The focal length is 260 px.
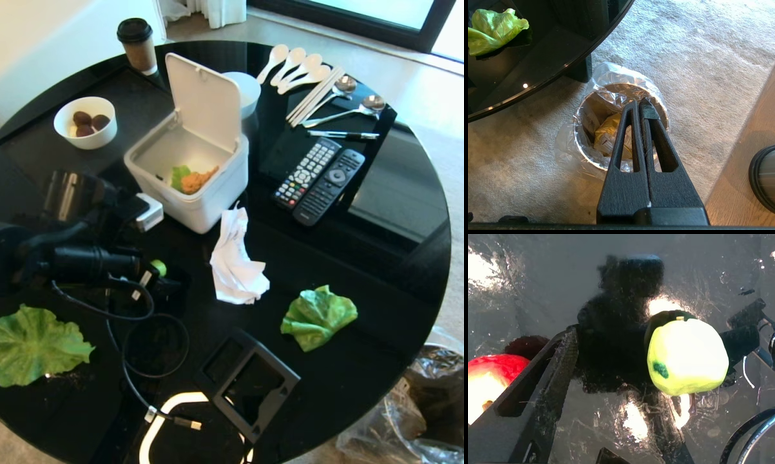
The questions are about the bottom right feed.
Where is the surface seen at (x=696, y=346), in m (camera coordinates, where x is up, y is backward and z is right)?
(0.001, -0.096, 0.029)

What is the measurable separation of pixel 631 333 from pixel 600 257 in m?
0.037

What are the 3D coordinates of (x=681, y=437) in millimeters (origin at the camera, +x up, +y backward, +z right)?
(-49, -140, 34)

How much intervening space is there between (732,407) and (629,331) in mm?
70

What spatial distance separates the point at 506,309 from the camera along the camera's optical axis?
127 millimetres

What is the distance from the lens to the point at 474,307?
127 millimetres

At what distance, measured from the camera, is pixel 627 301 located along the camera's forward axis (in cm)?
12.3

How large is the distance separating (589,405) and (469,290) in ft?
0.251

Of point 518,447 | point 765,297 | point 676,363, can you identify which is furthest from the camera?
point 765,297

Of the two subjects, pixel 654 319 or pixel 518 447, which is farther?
pixel 654 319

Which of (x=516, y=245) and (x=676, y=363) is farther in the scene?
(x=516, y=245)

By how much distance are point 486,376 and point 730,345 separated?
4.28 inches

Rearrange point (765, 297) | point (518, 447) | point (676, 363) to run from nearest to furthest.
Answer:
point (518, 447), point (676, 363), point (765, 297)

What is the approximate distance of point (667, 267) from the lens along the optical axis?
0.119 metres

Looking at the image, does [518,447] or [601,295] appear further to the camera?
[601,295]

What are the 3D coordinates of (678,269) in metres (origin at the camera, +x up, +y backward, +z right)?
(0.037, -0.118, 0.027)

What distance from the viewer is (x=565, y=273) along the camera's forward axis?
12.2cm

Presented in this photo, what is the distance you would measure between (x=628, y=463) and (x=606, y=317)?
83 millimetres

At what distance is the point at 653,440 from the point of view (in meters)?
0.141

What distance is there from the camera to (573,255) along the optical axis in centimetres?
12.0

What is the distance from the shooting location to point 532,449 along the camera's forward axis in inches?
2.98

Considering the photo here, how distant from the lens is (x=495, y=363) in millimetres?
108
